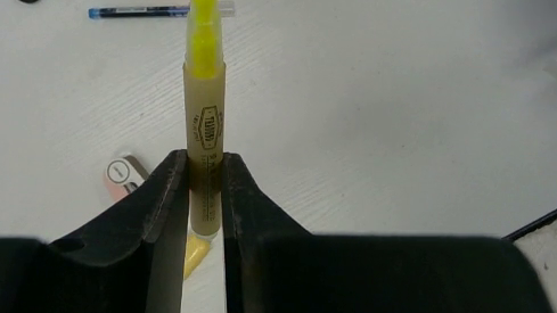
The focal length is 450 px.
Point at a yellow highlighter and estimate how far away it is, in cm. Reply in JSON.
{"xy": [203, 71], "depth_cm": 10.9}
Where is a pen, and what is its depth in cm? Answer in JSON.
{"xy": [97, 14], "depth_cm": 43.1}
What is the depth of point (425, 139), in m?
0.42
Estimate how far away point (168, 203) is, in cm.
9.7
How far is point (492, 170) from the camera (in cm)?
41.8
